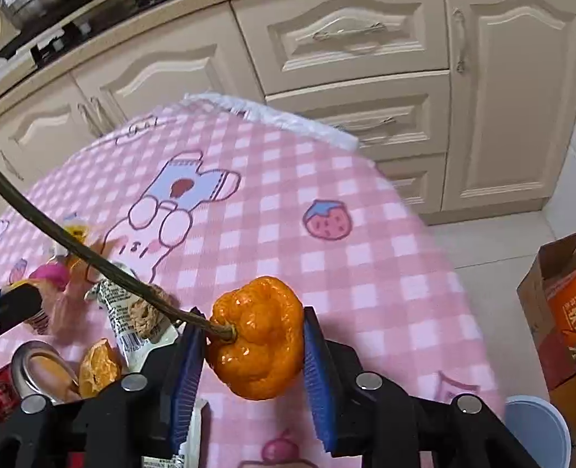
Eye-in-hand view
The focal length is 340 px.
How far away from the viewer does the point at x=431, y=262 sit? 15.9 cm.
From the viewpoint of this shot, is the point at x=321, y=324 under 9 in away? Yes.
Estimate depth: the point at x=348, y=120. 72.5 cm.
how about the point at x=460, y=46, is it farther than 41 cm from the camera Yes.
